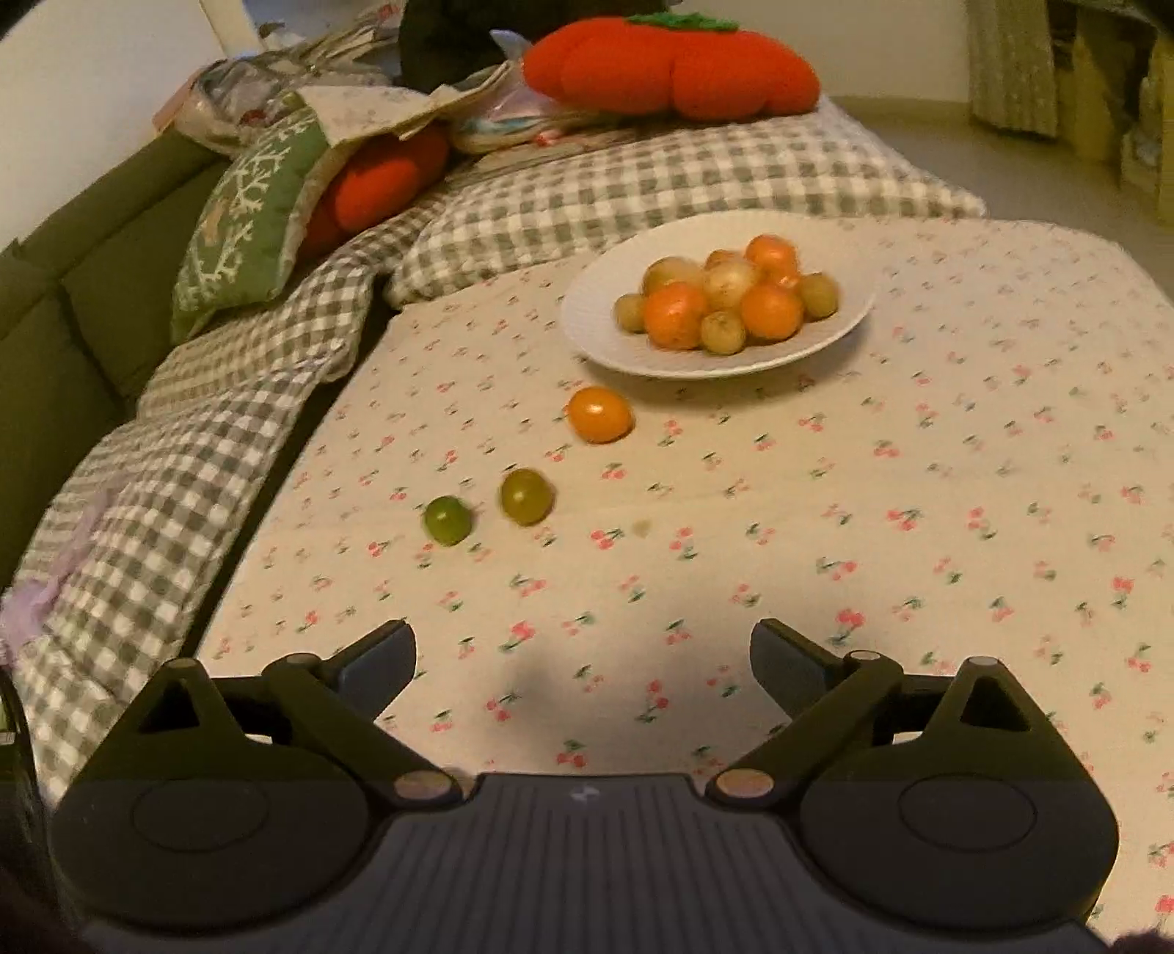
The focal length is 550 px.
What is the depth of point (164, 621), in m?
0.310
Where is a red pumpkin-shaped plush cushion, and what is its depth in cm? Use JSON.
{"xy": [672, 70], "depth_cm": 43.0}
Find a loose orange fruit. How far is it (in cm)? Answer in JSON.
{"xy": [599, 414], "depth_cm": 30.5}
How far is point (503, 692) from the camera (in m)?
0.237
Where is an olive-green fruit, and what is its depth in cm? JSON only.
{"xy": [525, 495], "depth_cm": 28.6}
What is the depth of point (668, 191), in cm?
43.7
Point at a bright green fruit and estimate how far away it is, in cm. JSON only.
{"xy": [447, 519], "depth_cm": 29.6}
